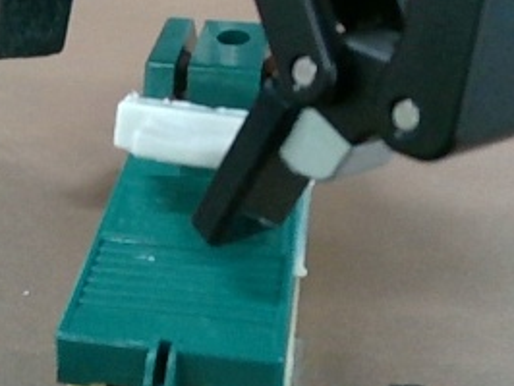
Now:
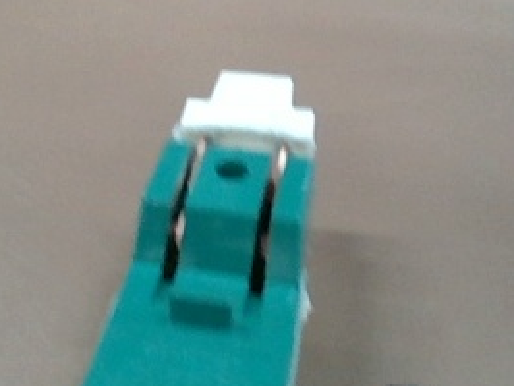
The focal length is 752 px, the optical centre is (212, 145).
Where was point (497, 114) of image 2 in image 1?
hidden
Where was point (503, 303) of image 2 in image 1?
[505, 176]
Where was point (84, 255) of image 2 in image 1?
[88, 150]
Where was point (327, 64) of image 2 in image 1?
out of view
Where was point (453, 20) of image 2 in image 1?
out of view
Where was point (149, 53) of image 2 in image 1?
out of view
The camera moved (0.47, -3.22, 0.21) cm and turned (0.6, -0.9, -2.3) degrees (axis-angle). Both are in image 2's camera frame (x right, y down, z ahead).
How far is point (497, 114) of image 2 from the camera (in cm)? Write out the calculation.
Same point in image 1: hidden, so can't triangulate
Estimated depth ≈ 31.3 cm
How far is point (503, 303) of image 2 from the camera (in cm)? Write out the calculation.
Same point in image 1: (505, 176)
Lens distortion: small
With the camera's turn undone = (505, 176) rotated by (-0.6, 0.9, 2.3) degrees = (517, 196)
Shift in y = 196 - 303 = -107 px
Pixels from centre = 196 - 145 = 51 px
Depth = (focal length × move down - pixels from centre × move ahead) / shift = (752 × (-3.22) - 51 × 0.21) / (-107) = (-2421.44 - 10.71) / (-107) = -2432.15 / (-107) = 22.7 cm
